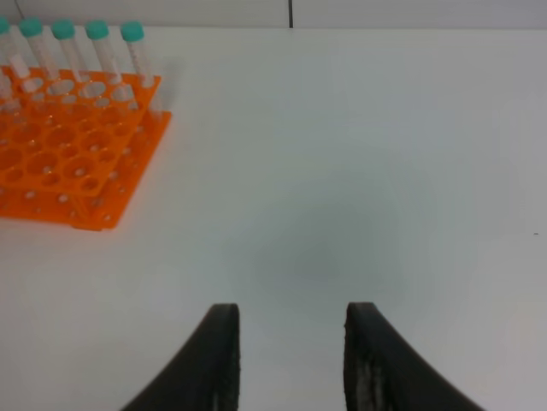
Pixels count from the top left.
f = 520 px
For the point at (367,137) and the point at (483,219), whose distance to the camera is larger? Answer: The point at (367,137) is the farther one.
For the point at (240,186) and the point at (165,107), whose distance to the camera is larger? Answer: The point at (165,107) is the farther one.
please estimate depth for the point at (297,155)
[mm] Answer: 529 mm from the camera.
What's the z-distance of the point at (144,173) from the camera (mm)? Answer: Depth: 519 mm.
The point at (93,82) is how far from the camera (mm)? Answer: 536 mm or so.
